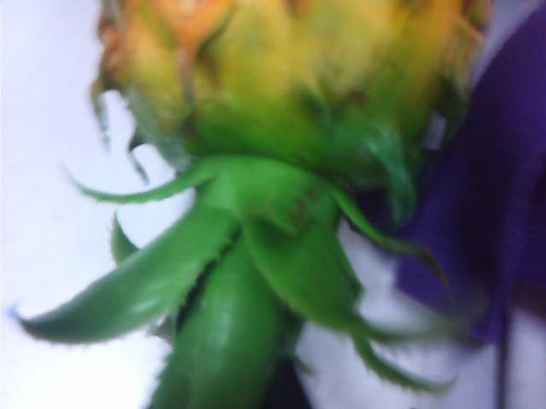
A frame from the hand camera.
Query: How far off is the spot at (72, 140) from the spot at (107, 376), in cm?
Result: 9.8
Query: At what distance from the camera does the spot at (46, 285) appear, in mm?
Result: 157
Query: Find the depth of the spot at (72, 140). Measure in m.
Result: 0.167
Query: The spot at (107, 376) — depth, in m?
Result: 0.149
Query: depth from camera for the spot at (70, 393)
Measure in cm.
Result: 8.0
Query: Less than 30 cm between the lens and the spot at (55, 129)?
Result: Yes.
